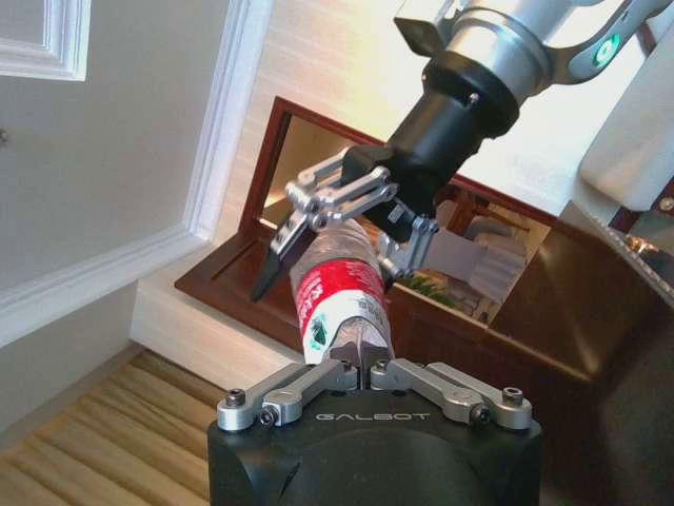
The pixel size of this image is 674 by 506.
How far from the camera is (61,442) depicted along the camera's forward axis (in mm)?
2243

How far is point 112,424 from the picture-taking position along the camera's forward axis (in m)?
2.43

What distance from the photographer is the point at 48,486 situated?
6.681 feet

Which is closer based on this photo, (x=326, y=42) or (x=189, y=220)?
(x=326, y=42)

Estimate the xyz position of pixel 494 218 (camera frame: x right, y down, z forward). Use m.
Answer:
(0.814, -0.200, 2.154)

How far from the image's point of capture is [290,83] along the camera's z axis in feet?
8.30

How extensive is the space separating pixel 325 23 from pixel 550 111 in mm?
1312

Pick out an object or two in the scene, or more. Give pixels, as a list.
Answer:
- clear red-labelled plastic bottle (337, 290)

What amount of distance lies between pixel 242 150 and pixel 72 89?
1168 mm

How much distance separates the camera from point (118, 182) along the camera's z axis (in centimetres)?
218.9

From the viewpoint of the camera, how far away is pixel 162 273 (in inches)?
96.62

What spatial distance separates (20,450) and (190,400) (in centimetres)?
90.6

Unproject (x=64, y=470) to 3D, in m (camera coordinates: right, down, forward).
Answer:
(-1.416, 1.107, 2.121)

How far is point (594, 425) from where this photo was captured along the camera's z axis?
328mm

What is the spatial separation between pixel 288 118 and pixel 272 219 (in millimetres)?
689

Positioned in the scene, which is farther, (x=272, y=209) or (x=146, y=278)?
(x=272, y=209)

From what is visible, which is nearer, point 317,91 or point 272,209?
point 317,91

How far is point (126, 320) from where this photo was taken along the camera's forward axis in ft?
7.91
